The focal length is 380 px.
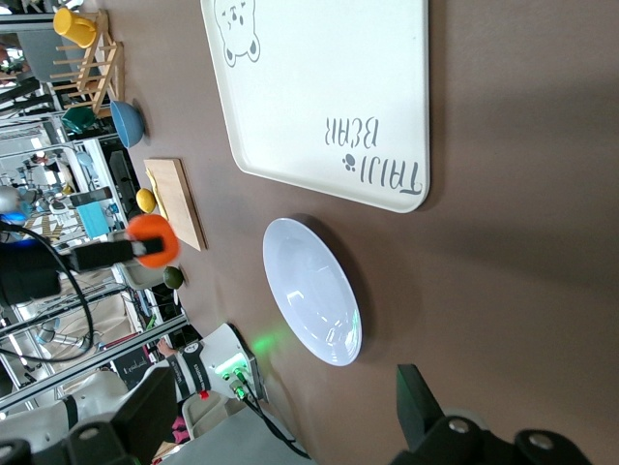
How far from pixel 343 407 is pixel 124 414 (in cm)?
57.5

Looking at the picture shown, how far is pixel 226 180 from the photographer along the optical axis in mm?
703

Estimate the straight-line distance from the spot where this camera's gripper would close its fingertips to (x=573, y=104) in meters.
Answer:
0.227

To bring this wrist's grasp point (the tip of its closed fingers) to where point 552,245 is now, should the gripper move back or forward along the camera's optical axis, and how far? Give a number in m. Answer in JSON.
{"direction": "forward", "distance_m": 0.098}

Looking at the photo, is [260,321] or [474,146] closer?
[474,146]

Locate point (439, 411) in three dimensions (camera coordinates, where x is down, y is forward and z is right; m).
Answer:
(0.055, 0.116, 0.040)

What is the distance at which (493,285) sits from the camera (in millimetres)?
312

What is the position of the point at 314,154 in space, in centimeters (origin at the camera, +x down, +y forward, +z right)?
(-9.5, 44.8, 0.3)

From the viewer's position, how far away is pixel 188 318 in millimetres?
1582

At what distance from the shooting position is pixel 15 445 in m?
0.098

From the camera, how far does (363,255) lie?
44.3cm

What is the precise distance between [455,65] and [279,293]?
0.429m

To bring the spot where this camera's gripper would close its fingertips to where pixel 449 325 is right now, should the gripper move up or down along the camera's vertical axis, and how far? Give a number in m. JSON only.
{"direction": "down", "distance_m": 0.031}

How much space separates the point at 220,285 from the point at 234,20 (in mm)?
662

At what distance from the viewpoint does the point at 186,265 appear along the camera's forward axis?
1.255 meters

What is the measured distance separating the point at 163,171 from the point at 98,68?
0.433 m

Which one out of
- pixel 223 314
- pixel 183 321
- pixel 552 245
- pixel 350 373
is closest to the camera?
pixel 552 245

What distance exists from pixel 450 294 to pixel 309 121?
244 millimetres

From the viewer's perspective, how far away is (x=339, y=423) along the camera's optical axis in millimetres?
661

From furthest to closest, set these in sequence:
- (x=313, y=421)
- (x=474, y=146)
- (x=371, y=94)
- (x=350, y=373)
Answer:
(x=313, y=421), (x=350, y=373), (x=371, y=94), (x=474, y=146)

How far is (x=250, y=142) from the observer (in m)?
0.568

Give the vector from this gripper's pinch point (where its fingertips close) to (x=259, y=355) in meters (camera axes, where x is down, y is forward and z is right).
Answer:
(0.235, 0.749, -0.117)

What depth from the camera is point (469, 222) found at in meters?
0.311

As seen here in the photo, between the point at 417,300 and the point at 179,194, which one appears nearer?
the point at 417,300

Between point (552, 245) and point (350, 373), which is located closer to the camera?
point (552, 245)

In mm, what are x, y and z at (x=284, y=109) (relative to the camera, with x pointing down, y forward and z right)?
(-155, 466, -34)

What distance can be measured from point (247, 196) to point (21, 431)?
732 millimetres
